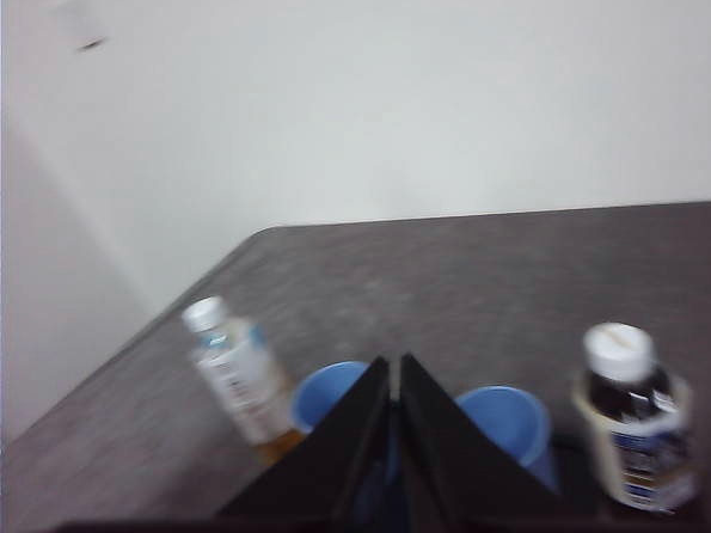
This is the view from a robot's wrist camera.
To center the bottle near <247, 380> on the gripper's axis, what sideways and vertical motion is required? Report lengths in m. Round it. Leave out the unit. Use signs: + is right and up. (-0.14, -0.23)
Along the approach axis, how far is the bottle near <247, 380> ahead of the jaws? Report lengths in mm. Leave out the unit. 328
